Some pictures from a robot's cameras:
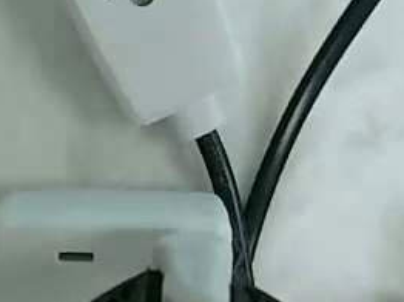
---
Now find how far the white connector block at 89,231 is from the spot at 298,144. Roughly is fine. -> 63 millimetres.
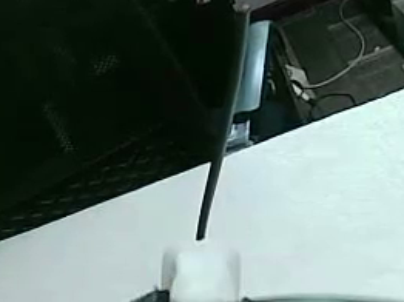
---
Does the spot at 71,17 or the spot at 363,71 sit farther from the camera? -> The spot at 363,71.
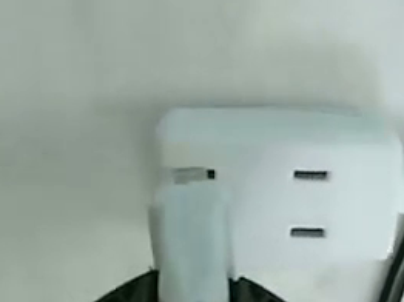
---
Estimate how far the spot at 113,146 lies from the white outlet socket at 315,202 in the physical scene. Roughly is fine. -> 47 millimetres.
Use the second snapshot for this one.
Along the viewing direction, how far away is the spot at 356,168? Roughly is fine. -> 427 millimetres.
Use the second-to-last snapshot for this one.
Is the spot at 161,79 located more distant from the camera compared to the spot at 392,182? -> Yep.
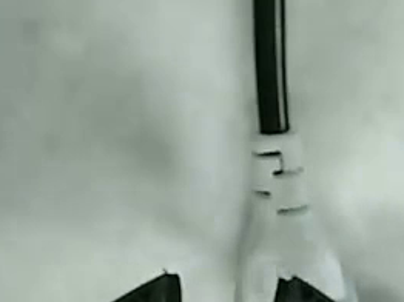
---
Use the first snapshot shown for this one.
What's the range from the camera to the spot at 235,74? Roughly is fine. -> 171 millimetres.
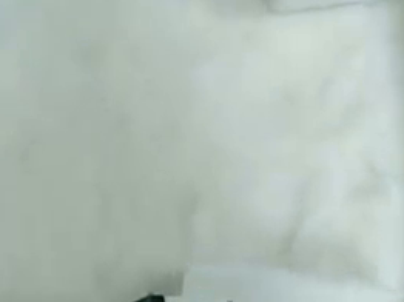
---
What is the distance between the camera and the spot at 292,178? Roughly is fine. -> 192 millimetres.
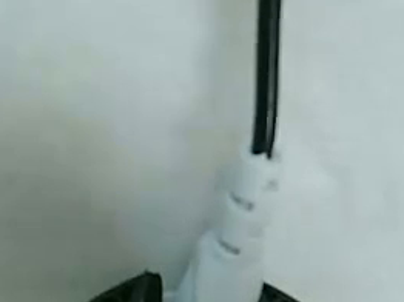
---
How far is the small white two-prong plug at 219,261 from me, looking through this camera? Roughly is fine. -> 116 millimetres.
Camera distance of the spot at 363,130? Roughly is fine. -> 113 millimetres.
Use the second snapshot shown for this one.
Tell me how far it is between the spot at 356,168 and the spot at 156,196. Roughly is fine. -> 138 millimetres.
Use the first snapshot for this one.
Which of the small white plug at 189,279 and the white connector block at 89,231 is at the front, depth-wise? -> The small white plug.
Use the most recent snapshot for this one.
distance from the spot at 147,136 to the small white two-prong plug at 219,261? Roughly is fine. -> 24 millimetres.
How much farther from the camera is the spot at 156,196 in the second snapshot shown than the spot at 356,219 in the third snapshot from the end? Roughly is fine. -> 343 millimetres.
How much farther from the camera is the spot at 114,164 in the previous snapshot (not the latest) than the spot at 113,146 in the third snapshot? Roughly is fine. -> 36 millimetres.
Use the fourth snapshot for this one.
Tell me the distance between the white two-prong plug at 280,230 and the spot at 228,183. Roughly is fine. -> 14 millimetres.
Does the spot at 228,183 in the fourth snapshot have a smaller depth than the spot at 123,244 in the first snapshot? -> Yep.
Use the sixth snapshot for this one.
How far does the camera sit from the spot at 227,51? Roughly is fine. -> 110 millimetres.
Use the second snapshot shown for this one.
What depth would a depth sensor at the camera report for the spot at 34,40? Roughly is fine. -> 701 millimetres.
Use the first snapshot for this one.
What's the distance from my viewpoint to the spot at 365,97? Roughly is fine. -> 196 millimetres.
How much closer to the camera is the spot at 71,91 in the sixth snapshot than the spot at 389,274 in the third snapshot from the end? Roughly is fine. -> 26 millimetres.
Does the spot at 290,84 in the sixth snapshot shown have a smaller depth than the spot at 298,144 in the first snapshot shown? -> Yep.
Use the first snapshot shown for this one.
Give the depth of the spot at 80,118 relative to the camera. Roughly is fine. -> 187 millimetres.
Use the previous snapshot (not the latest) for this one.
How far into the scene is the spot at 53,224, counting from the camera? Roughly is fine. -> 191 millimetres.
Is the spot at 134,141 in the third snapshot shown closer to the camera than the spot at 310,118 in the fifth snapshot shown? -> Yep.
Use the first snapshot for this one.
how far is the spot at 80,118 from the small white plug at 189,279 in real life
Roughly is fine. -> 71 millimetres.
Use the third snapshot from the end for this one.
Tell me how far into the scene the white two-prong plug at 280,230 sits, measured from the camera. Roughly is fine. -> 134 millimetres.
